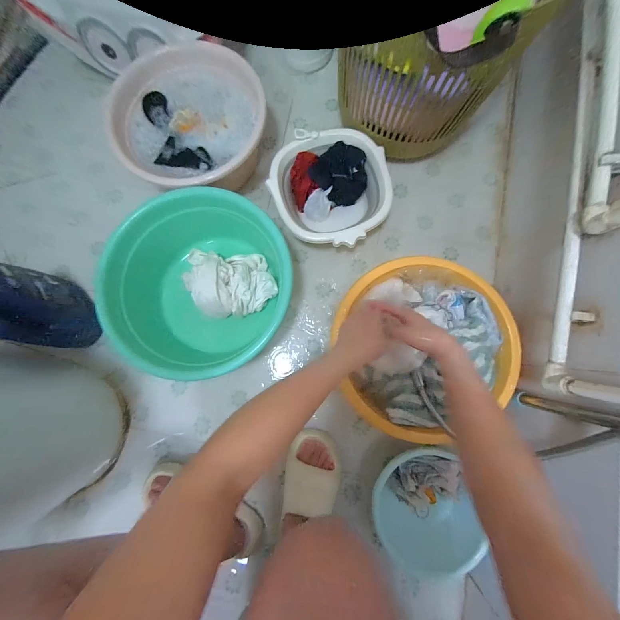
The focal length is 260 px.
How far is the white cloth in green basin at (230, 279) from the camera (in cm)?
62.0
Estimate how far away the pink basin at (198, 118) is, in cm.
64.1
